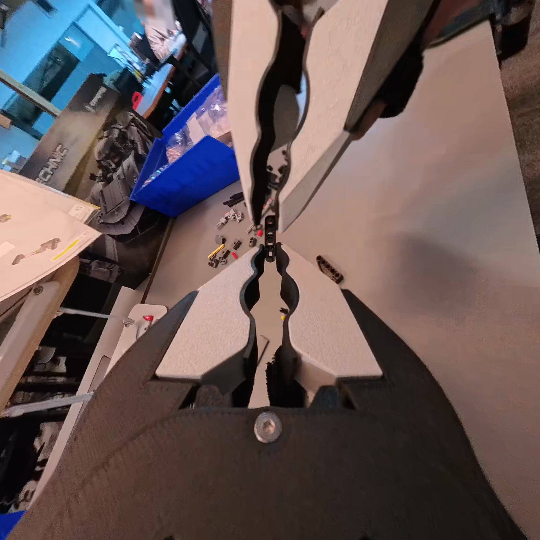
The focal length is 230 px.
How far away does the spot at pixel (251, 387) sit from the point where this was shot? Reply in plain English.
Answer: In this image, the depth of the spot at pixel (251, 387) is roughly 251mm.
Along the optical axis, what's the offset from the spot at pixel (315, 1) to the spot at pixel (511, 20)? Reply in plain English.
Answer: Along the optical axis, the spot at pixel (511, 20) is offset behind the spot at pixel (315, 1) by 166mm.
Tell me the distance between the spot at pixel (0, 47) and the spot at pixel (406, 130). Reply in plain English.
Answer: The spot at pixel (0, 47) and the spot at pixel (406, 130) sit about 7269mm from each other.
Next: depth of the spot at pixel (67, 166) minus depth of the spot at pixel (406, 130). Reply in plain English.
Answer: The additional distance from the camera to the spot at pixel (67, 166), beyond the spot at pixel (406, 130), is 179mm.
Calculate the distance from the spot at pixel (84, 98) to the spot at pixel (315, 1). Reply in plain English.
Answer: Measured point to point, the spot at pixel (84, 98) and the spot at pixel (315, 1) are 616mm apart.
How far away does the spot at pixel (84, 98) sit from the point where this was shot? Reply in plain English.
Answer: The spot at pixel (84, 98) sits 480mm from the camera.
